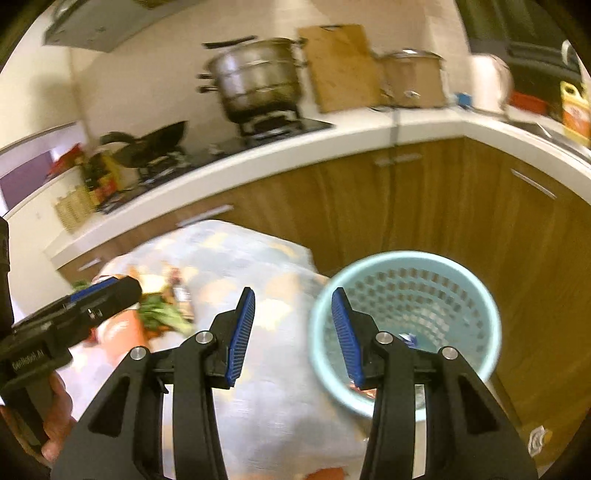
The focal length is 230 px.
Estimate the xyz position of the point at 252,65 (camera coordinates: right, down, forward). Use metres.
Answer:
(-0.123, -0.498, 0.497)

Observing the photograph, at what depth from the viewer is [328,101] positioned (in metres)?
0.860

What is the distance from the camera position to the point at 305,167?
0.494m

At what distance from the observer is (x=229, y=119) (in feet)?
2.148

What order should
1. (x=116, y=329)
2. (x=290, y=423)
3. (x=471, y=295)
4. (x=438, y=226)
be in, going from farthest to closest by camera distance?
(x=438, y=226) → (x=471, y=295) → (x=116, y=329) → (x=290, y=423)

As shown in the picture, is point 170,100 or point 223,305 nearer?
point 223,305

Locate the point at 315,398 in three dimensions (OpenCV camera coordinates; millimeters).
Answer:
(20, 160, 190)

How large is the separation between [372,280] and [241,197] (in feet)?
1.105

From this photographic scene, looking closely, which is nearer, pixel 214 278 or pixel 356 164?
pixel 214 278

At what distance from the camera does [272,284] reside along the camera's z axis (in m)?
0.297

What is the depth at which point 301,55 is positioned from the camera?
741 mm

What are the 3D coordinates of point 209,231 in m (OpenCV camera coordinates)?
(-0.177, -0.018, 0.445)

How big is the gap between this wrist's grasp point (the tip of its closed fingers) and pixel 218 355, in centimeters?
6.7

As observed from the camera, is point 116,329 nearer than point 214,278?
Yes

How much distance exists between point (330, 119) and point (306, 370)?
2.326 feet

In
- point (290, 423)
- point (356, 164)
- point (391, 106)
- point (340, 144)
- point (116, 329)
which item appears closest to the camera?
point (290, 423)

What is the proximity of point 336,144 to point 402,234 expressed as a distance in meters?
0.362

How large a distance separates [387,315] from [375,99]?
948 mm

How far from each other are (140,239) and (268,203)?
37.0 centimetres

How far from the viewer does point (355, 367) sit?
0.234 ft

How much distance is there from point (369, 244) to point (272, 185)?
1.106 feet

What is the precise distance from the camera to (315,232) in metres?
0.598

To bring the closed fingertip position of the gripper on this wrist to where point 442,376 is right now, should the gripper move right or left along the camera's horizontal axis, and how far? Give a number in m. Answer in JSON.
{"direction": "right", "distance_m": 0.050}

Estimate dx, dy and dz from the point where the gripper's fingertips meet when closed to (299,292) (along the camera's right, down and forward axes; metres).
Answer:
(0.005, 0.030, 0.156)

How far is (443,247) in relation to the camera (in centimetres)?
72.3

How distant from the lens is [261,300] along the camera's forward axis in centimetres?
28.0

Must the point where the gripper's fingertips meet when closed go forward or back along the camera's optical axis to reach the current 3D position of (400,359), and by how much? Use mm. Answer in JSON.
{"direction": "back", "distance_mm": 64}
